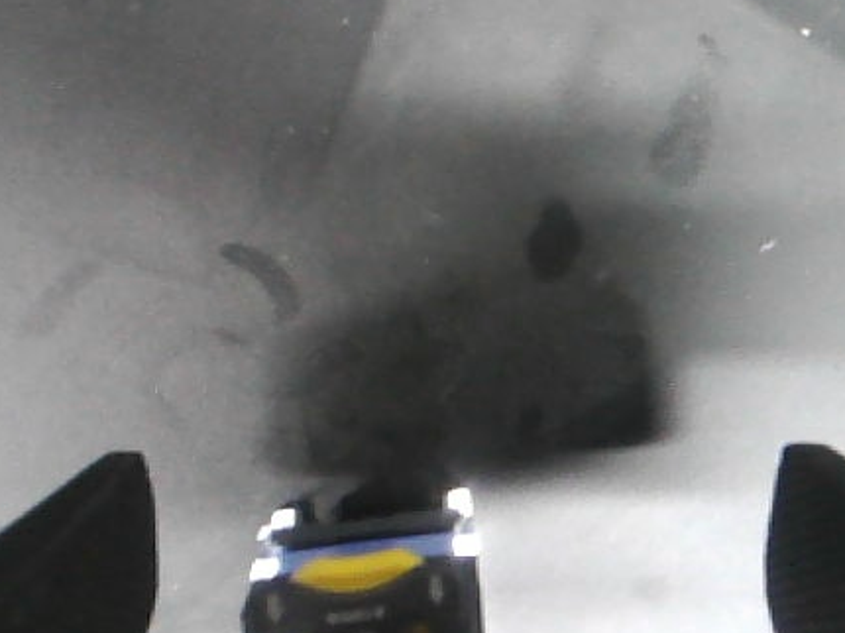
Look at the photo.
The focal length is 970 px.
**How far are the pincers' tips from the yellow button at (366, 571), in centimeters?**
1.5 cm

